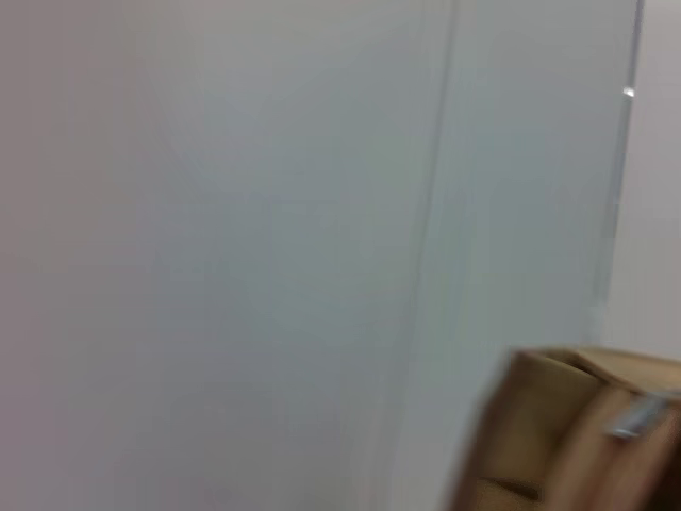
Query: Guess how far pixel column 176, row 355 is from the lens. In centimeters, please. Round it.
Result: 45 cm.
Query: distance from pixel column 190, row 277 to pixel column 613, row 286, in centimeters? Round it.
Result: 64 cm.
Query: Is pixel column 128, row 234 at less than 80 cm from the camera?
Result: Yes.
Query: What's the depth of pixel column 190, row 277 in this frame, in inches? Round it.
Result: 18 in.
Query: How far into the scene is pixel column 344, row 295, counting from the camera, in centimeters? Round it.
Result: 57 cm.
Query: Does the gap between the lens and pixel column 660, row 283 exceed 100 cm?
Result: No.
